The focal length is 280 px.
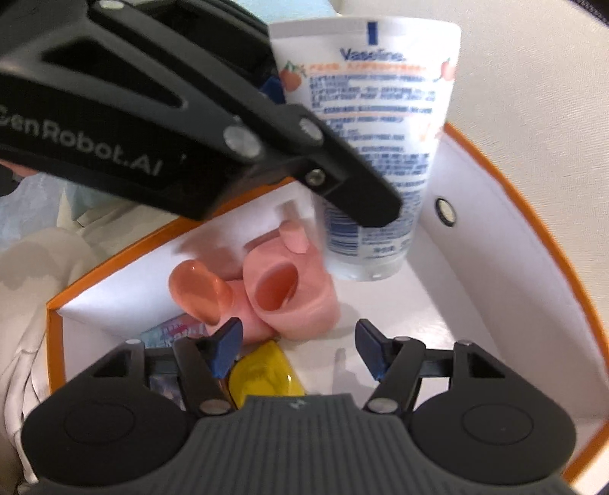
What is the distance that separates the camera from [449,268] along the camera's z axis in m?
0.216

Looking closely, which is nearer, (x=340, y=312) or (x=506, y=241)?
(x=506, y=241)

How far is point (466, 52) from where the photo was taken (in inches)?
9.20

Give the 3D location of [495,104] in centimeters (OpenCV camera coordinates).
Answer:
(21.6, -18.0, 23.4)

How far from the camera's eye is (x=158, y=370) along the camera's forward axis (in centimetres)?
7.8

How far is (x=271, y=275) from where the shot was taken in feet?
0.551

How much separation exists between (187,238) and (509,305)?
0.210 m

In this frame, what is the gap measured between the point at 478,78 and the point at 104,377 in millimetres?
406

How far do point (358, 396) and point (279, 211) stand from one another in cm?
13.8

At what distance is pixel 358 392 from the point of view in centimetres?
18.3

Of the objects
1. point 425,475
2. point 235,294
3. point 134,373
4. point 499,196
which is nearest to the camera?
point 425,475

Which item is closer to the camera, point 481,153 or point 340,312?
point 481,153

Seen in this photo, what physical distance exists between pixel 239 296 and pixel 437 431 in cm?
14.7

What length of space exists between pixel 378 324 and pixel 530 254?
0.122 m

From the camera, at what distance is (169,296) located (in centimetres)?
19.2

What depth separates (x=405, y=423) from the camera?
0.171 feet

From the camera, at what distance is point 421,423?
50 mm

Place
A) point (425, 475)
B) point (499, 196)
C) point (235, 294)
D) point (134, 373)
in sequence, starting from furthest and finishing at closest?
point (235, 294) > point (499, 196) > point (134, 373) > point (425, 475)

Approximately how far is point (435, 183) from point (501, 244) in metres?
0.070

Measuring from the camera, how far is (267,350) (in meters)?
0.182

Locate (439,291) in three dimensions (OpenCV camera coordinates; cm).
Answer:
(10.6, 2.6, 20.9)

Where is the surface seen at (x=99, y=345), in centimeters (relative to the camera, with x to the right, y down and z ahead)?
(-16.3, 6.7, 16.9)

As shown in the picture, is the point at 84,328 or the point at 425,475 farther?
the point at 84,328
